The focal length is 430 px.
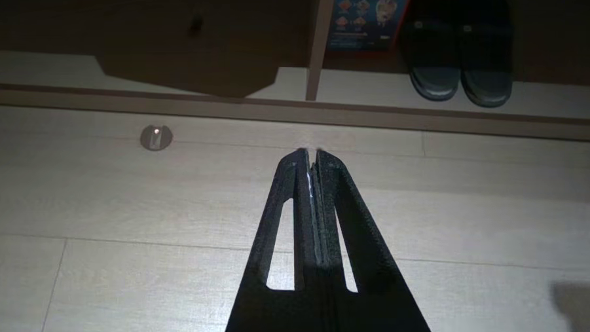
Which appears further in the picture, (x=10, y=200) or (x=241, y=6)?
(x=241, y=6)

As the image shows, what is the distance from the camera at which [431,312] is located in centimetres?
68.3

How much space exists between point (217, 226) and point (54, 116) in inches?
15.19

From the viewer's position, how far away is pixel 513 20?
85.8cm

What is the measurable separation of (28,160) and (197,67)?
13.78 inches

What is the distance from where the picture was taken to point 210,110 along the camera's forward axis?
0.785 m

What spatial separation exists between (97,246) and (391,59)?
61.2 centimetres

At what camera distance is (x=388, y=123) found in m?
0.809

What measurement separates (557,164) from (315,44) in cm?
52.6

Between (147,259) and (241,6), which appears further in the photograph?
(241,6)

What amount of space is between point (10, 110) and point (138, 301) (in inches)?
17.91

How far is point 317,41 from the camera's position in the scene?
0.626m

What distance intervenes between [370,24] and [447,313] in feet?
1.604

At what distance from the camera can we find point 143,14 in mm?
812

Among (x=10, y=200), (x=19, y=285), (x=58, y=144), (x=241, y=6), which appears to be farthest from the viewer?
(x=241, y=6)

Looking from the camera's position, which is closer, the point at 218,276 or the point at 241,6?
the point at 218,276

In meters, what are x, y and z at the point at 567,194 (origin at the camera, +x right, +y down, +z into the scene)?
(0.492, 0.053, 0.793)

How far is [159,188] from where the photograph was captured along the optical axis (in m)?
0.741

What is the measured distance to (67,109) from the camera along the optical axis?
796mm

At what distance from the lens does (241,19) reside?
0.820 meters

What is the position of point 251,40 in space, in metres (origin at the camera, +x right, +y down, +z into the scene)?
(-0.081, -0.234, 0.802)

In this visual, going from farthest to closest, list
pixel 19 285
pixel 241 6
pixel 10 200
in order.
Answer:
pixel 241 6, pixel 10 200, pixel 19 285

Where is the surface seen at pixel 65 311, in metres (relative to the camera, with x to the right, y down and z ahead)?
(-0.361, 0.228, 0.641)
